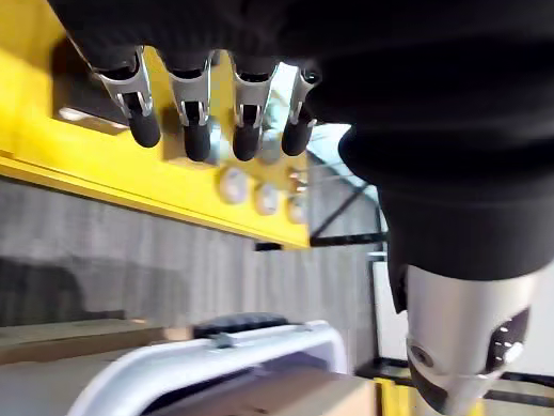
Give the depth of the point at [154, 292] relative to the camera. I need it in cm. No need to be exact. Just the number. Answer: 78
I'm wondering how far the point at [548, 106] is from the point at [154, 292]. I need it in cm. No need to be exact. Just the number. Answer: 85
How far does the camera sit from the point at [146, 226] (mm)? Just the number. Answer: 788
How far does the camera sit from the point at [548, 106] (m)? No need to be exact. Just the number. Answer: 0.04
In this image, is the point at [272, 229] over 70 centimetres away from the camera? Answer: yes
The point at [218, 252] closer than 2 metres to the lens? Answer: yes
